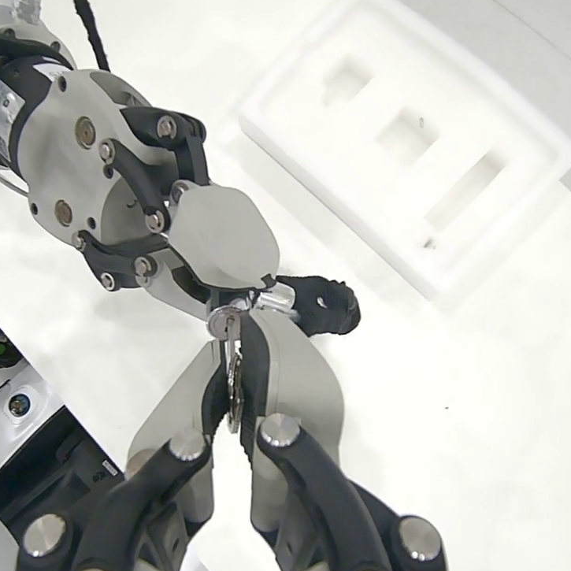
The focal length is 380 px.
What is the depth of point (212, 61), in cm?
45.3
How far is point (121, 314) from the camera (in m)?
0.479
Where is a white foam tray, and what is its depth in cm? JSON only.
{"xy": [376, 111], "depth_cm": 39.2}
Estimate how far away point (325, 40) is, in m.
0.395
